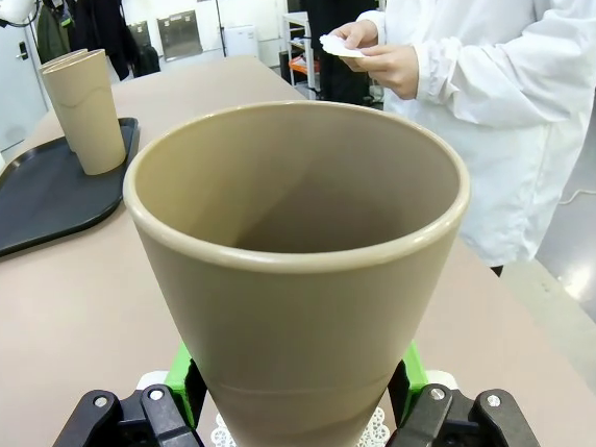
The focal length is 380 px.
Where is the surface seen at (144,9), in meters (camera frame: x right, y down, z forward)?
(-1.621, -2.295, 3.356)

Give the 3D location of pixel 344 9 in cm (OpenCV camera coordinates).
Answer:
(27.2, -123.0, 192.9)

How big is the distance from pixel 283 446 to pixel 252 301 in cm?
7.7

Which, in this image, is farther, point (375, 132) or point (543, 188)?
point (543, 188)

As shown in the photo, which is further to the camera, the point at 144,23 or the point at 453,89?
the point at 144,23

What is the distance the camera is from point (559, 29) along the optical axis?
35.4 cm

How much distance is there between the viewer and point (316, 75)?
117.82 inches

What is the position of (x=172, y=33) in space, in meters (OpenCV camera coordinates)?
(-1.363, -2.092, 3.636)

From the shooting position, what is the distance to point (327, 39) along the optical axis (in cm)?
53.8

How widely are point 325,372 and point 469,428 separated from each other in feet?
0.151

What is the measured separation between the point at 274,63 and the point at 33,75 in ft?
9.240

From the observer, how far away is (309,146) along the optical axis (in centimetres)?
11.9

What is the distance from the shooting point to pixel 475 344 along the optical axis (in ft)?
0.732

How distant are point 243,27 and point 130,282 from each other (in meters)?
4.035

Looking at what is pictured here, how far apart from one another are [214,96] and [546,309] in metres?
1.422

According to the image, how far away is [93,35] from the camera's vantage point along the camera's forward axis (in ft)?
10.087

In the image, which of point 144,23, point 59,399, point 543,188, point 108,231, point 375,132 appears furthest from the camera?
point 144,23

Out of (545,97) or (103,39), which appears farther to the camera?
(103,39)

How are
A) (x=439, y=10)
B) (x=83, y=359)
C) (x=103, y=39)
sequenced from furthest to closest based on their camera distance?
(x=103, y=39), (x=439, y=10), (x=83, y=359)

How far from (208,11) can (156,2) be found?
593 mm

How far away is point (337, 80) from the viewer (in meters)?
2.327

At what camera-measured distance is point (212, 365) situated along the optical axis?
0.086 meters

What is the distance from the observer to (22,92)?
10.425 ft
